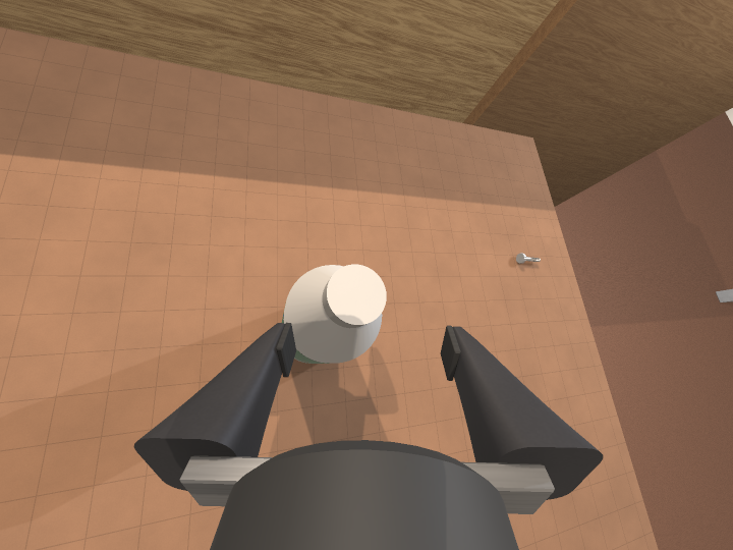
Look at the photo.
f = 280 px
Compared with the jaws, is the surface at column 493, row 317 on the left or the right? Looks like right.
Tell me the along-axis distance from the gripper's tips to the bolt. Looks like 0.260 metres.
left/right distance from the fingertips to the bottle For the bottle: 0.012 metres to the left.
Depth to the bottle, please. 0.131 metres.
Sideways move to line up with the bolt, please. Roughly 0.213 metres to the right.
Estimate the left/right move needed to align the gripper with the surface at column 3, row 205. Probably 0.313 metres to the left.
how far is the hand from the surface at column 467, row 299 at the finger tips About 0.272 metres straight-line.
